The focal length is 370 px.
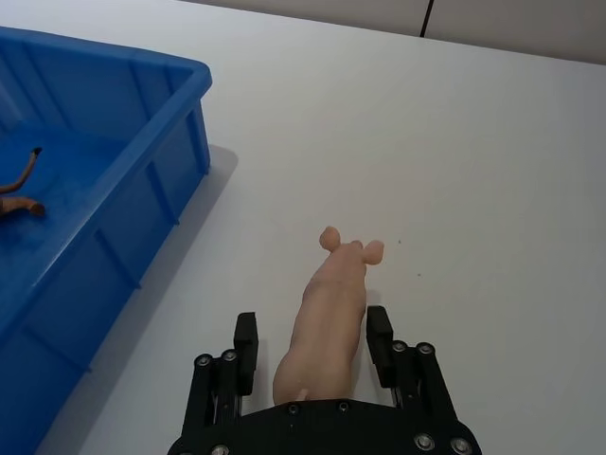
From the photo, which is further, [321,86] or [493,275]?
[321,86]

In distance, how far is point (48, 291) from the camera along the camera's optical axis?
133mm

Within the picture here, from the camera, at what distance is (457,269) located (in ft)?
0.73

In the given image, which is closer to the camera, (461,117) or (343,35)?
(461,117)

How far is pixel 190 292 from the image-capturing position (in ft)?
0.68

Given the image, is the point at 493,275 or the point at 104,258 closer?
the point at 104,258

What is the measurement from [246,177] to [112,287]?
119 mm

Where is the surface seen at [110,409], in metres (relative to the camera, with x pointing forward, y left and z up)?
(0.168, 0.087, -0.083)

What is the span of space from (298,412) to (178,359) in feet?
0.31

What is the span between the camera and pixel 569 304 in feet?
0.69

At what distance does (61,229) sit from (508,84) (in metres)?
0.39

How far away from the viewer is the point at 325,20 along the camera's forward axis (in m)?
0.43

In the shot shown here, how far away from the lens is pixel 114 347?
18.6 cm

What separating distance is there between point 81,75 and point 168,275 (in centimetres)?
14.5

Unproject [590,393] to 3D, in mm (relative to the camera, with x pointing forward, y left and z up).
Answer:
(181, -141, -81)

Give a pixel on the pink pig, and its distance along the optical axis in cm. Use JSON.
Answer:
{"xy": [335, 284], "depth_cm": 16.0}

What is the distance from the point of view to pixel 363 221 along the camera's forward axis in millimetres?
245

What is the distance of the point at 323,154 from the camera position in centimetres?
28.5
